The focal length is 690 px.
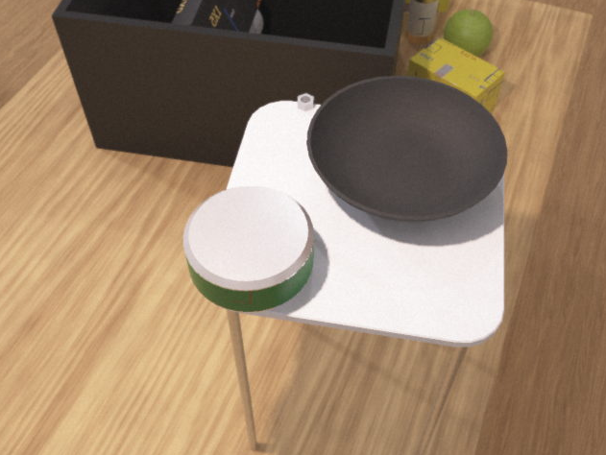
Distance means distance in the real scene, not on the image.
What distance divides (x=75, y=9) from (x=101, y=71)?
78mm

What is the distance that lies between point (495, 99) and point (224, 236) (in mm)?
678

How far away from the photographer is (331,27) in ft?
3.56

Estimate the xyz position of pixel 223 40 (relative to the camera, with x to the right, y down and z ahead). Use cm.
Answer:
(-9.1, -21.3, 78.1)

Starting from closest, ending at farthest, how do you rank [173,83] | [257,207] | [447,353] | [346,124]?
[257,207] → [346,124] → [447,353] → [173,83]

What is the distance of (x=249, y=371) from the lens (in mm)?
765

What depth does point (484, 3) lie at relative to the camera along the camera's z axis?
118.7 centimetres

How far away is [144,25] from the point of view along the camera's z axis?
78.8 cm

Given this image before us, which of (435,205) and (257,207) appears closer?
(257,207)

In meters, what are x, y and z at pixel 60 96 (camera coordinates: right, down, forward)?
(-0.366, -0.198, 1.040)

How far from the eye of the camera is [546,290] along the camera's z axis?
158.8 centimetres

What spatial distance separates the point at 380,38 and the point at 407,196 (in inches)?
25.48

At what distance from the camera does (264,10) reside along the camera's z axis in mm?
1083

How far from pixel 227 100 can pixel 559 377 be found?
1.00 metres

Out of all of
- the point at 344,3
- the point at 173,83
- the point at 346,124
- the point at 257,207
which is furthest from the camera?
the point at 344,3

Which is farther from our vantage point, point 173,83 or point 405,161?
point 173,83

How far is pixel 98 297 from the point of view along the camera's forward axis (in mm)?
823

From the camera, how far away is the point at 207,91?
0.85m

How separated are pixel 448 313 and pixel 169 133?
22.74 inches

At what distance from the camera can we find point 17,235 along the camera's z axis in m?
0.88

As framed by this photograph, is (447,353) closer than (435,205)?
No

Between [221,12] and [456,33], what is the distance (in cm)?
38.1

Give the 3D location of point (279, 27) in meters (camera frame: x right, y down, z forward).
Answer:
(-0.037, -0.322, 1.104)
